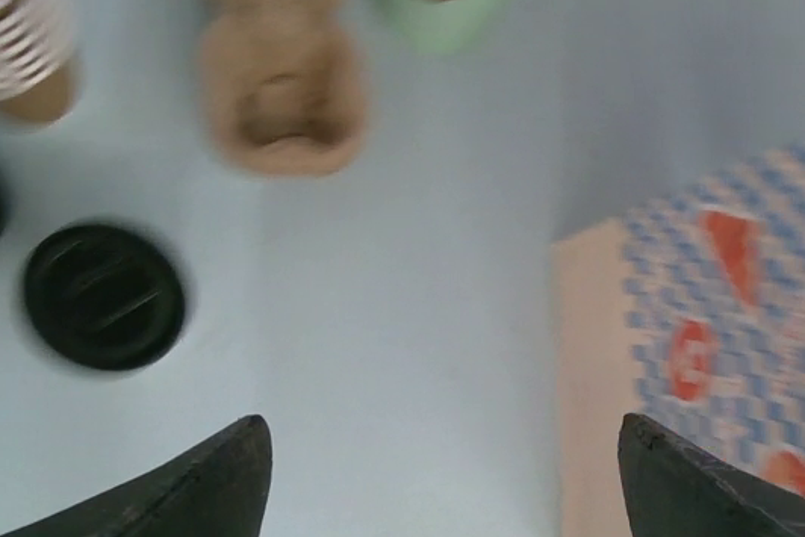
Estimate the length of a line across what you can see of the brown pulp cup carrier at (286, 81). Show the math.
Actual size ≈ 10.2 cm
Edges: (202, 81), (362, 81)
Apparent size = 362 - 202 = 160 px
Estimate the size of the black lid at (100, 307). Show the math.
Actual size ≈ 7.8 cm
Edges: (81, 365), (126, 230)
Apparent size = √((126 - 81)² + (365 - 230)²) = 142 px
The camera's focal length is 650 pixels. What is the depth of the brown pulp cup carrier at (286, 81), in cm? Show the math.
Depth = focal length × actual size / apparent size = 650 × 10.2 / 160 = 41.4 cm
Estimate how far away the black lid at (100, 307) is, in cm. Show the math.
Depth = focal length × actual size / apparent size = 650 × 7.8 / 142 = 35.7 cm
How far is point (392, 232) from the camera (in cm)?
50.9
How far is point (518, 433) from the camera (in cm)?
53.4
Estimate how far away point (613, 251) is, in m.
0.461
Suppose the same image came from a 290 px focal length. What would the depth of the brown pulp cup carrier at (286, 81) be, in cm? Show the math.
Depth = focal length × actual size / apparent size = 290 × 10.2 / 160 = 18.5 cm
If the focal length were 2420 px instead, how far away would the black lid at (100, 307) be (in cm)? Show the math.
Depth = focal length × actual size / apparent size = 2420 × 7.8 / 142 = 132.9 cm
